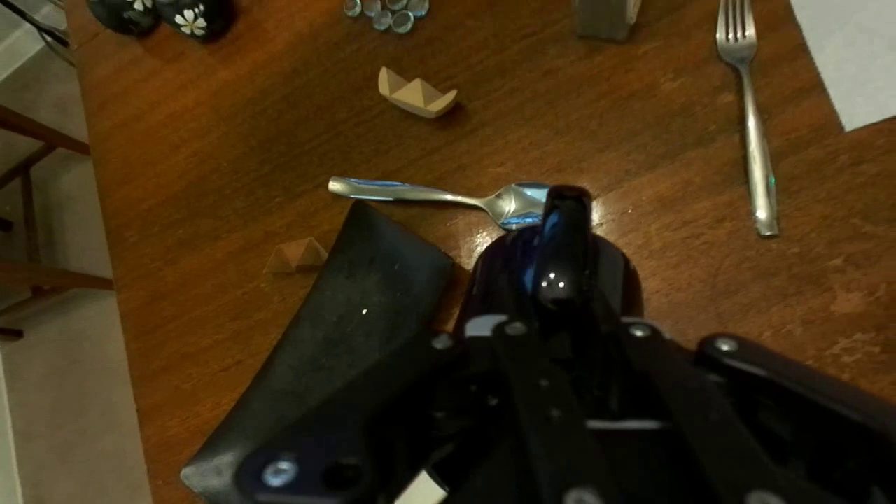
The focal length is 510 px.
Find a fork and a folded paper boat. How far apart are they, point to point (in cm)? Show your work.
Fork: pixel (753, 133), depth ≈ 34.9 cm
Folded paper boat: pixel (418, 93), depth ≈ 41.5 cm
Gap in the image plane ≈ 23.7 cm
Depth gap = 41.5 - 34.9 = 6.6 cm
Straight-line distance = sqrt(gap in the image plane^2 + depth gap^2) = sqrt(23.7^2 + 6.6^2) = 24.6 cm
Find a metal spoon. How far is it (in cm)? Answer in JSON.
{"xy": [419, 192], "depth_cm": 41.3}
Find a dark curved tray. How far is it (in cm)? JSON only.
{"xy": [349, 300], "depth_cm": 39.3}
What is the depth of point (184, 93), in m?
0.52
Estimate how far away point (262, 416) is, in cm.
39.1
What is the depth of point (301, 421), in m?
0.09
